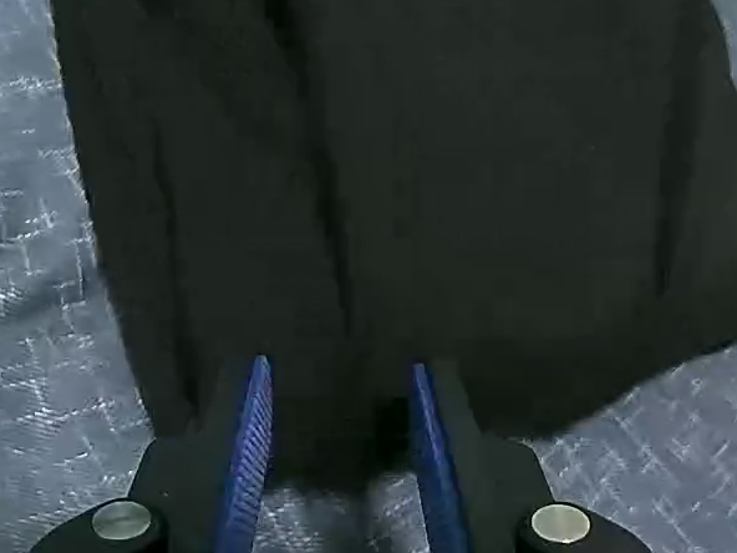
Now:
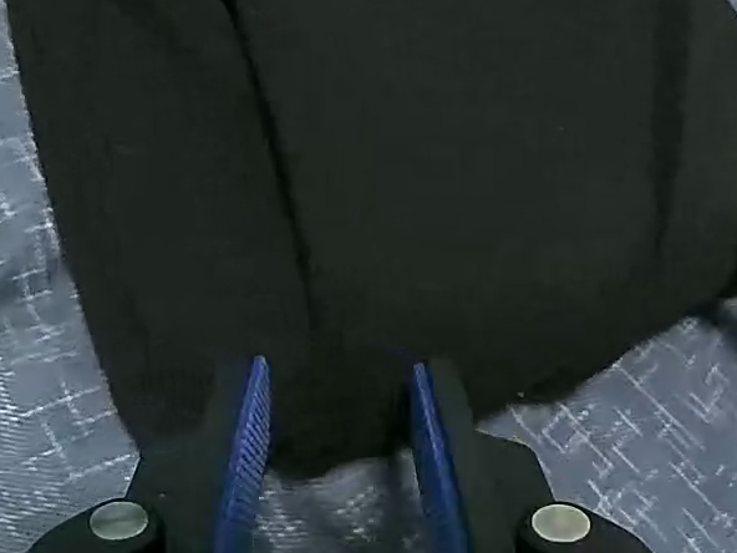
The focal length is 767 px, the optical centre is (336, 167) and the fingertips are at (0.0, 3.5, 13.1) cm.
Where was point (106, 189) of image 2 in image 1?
[151, 208]
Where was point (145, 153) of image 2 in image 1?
[191, 180]
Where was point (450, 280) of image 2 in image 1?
[475, 321]
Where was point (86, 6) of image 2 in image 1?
[140, 26]
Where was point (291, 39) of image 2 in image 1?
[343, 86]
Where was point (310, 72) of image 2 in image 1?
[359, 119]
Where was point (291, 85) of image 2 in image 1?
[344, 123]
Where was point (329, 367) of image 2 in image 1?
[357, 385]
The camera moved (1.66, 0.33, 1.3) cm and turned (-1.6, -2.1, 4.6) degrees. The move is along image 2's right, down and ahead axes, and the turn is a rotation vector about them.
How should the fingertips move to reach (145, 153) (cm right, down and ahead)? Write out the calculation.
Same point in image 1: (191, 180)
Lens distortion: small
Without the rotation = (191, 180) rotated by (1.6, 2.1, -4.6) degrees = (221, 169)
Disparity in x = 221 - 145 = 76 px
Pixels from centre = 221 - 336 = -115 px
Depth = (focal length * move right - pixels from centre * move ahead) / disparity = (767 * 1.66 - (-115) * 1.3) / 76 = (1273.22 - (-149.5)) / 76 = 1422.72 / 76 = 18.7 cm
Right of the camera = (x - centre x) * depth / focal length = (145 - 336) * 18.7 / 767 = -4.7 cm
Down from the camera = (y - centre y) * depth / focal length = (153 - 167) * 18.7 / 767 = -0.3 cm
Offset = (right, down, depth) - fingertips = (-4.7, -0.3, 18.7) - (0.0, 3.5, 13.1) = (-4.7, -3.8, 5.6) cm
Between the fingers? no
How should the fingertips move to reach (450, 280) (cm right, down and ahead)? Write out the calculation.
Same point in image 1: (475, 321)
Lens distortion: small
Without the rotation = (475, 321) rotated by (1.6, 2.1, -4.6) degrees = (515, 287)
Disparity in x = 515 - 450 = 65 px
Pixels from centre = 515 - 336 = 179 px
Depth = (focal length * move right - pixels from centre * move ahead) / disparity = (767 * 1.66 - 179 * 1.3) / 65 = (1273.22 - 232.7) / 65 = 1040.52 / 65 = 16.0 cm
Right of the camera = (x - centre x) * depth / focal length = (450 - 336) * 16.0 / 767 = 2.4 cm
Down from the camera = (y - centre y) * depth / focal length = (280 - 167) * 16.0 / 767 = 2.4 cm
Offset = (right, down, depth) - fingertips = (2.4, 2.4, 16.0) - (0.0, 3.5, 13.1) = (2.4, -1.1, 2.9) cm
Between the fingers? no
